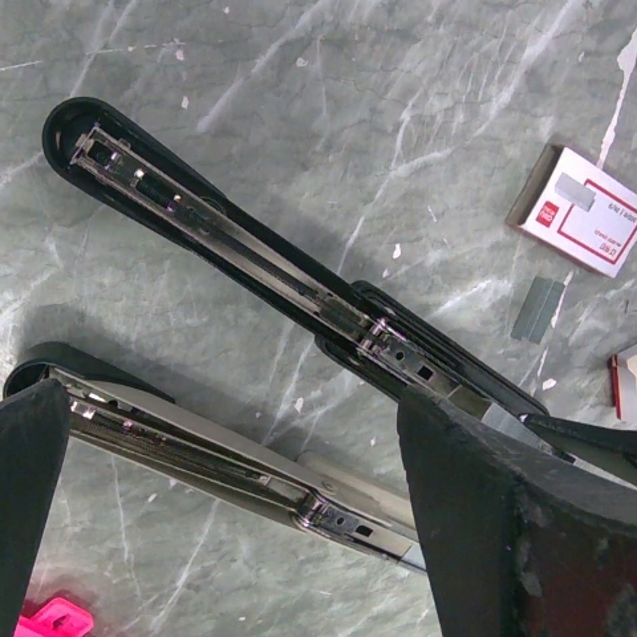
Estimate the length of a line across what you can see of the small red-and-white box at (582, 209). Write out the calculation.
Physical size ~ 3.8 cm
Edge pixels: (559, 249), (604, 174)
Apparent size = sqrt((604 - 559)**2 + (249 - 174)**2) = 87 px
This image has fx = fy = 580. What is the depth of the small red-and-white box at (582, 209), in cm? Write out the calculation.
Distance = focal length * physical size / apparent size = 580 * 3.8 / 87 = 25.3 cm
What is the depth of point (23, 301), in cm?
21.7
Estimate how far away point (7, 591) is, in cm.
11.3
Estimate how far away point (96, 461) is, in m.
0.249
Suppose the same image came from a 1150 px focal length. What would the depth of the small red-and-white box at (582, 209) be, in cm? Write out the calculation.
Distance = focal length * physical size / apparent size = 1150 * 3.8 / 87 = 50.2 cm
